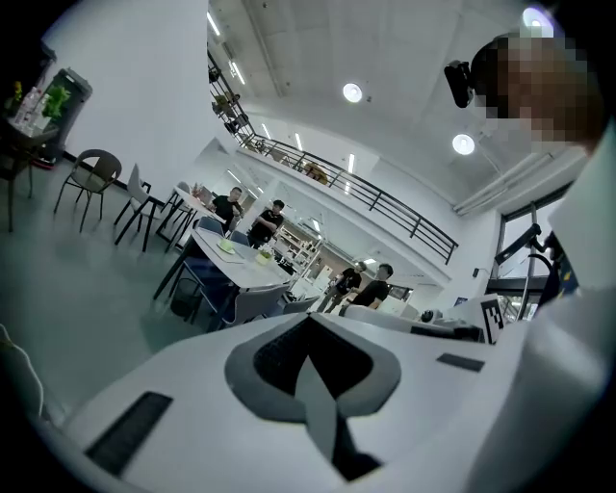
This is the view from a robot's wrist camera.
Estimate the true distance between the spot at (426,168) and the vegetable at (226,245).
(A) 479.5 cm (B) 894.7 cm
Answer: (A)
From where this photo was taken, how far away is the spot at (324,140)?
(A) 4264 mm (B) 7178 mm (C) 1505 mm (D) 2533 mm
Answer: (A)
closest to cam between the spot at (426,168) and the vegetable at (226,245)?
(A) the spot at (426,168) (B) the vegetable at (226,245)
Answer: (B)
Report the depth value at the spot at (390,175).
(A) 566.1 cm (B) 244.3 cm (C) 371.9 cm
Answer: (C)
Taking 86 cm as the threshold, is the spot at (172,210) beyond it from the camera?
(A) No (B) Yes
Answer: (B)
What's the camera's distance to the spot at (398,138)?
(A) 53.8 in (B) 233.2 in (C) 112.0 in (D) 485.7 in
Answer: (C)
